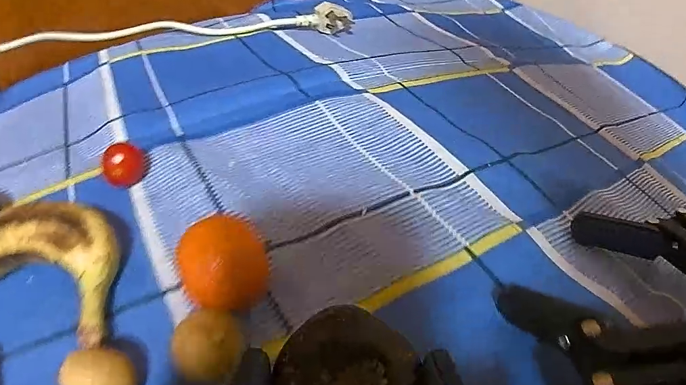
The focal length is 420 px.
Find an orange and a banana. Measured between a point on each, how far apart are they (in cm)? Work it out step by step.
Orange: pixel (221, 261), depth ≈ 14.2 cm
Banana: pixel (71, 237), depth ≈ 15.8 cm
Difference in the image plane ≈ 8.0 cm
Depth difference = 15.8 - 14.2 = 1.6 cm
Straight-line distance = √(difference in the image plane² + depth difference²) = √(8.0² + 1.6²) = 8.2 cm
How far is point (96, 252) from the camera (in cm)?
15.7
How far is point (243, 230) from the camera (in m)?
0.152
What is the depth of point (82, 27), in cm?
32.4
